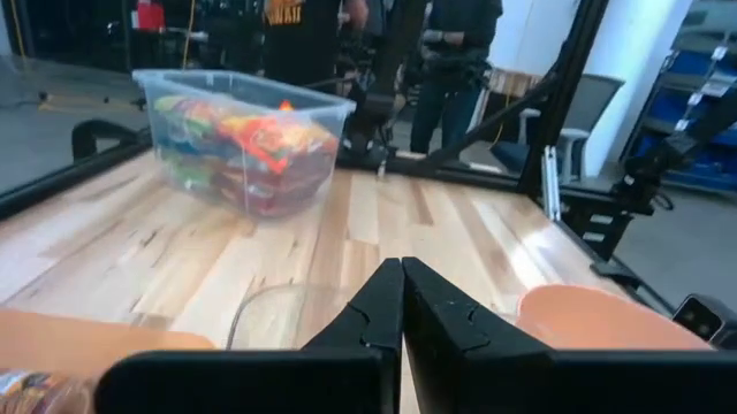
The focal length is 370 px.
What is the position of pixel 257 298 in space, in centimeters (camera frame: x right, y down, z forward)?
(-10.7, 8.3, 35.0)

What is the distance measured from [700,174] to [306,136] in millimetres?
5553

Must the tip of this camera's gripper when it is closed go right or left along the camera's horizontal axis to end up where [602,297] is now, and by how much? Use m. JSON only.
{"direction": "right", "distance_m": 0.188}

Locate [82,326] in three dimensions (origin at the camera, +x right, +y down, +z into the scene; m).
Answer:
(-0.163, 0.065, 0.208)

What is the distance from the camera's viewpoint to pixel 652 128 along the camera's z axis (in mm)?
4500

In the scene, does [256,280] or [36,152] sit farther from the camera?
[36,152]

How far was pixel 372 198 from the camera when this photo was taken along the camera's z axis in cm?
62.5

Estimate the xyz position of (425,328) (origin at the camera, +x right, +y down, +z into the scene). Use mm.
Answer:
(11, 24, 77)

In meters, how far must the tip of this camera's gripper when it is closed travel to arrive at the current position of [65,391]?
0.21

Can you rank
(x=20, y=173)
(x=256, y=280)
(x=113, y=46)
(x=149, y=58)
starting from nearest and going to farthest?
(x=256, y=280), (x=20, y=173), (x=149, y=58), (x=113, y=46)

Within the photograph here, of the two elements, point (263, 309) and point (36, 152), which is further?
point (36, 152)

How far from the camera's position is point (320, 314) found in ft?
1.13

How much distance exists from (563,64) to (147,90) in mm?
680

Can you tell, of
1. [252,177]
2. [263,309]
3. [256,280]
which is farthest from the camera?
[252,177]

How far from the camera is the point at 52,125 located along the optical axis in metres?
3.12

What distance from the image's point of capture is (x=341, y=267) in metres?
0.42

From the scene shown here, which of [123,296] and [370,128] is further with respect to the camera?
[370,128]

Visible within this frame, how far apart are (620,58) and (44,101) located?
5632 millimetres

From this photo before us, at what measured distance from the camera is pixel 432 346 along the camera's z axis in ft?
0.24

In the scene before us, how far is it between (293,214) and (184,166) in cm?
16.2

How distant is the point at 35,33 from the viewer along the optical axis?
427.4cm

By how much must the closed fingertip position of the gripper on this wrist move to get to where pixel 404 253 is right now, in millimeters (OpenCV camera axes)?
(33, 35, 365)

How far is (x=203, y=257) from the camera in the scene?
1.296 feet

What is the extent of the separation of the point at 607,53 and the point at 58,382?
14.886 ft

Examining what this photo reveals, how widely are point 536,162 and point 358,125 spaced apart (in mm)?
365

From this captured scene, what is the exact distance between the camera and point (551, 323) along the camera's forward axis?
31.8 cm

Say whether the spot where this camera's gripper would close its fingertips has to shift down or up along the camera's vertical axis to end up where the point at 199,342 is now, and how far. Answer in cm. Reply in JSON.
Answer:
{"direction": "down", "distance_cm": 5.8}
